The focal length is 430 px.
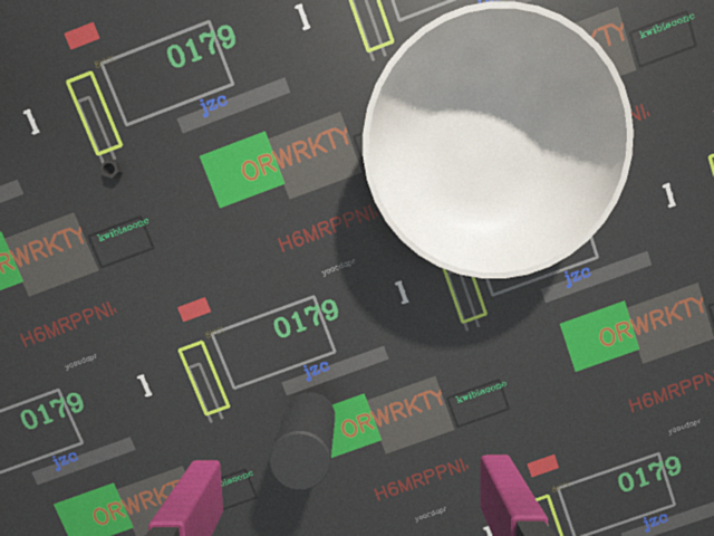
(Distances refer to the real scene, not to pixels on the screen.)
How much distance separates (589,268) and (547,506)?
15.7 centimetres

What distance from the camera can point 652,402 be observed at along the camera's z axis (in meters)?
0.27

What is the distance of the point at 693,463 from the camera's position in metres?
0.28

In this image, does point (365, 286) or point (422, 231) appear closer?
point (422, 231)

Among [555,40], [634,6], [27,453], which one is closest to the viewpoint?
[555,40]

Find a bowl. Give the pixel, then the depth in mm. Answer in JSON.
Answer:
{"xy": [498, 140], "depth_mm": 252}

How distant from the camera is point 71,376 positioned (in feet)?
0.88

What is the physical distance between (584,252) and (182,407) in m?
0.27

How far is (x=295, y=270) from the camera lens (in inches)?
10.35

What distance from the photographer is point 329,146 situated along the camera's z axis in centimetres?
25.6

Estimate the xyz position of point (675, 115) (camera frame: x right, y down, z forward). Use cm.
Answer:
(19.0, -9.1, 25.5)

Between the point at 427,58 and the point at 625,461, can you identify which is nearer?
the point at 427,58

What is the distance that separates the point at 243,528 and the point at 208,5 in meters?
0.33

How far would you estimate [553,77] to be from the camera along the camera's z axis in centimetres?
23.6

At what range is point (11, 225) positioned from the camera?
25.9cm

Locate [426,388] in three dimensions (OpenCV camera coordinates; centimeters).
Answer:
(4.4, 7.6, 27.0)

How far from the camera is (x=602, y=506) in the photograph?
0.28 m

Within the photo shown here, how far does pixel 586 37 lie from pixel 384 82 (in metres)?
0.10

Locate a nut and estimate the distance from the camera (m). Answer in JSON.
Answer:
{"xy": [106, 166], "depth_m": 0.254}
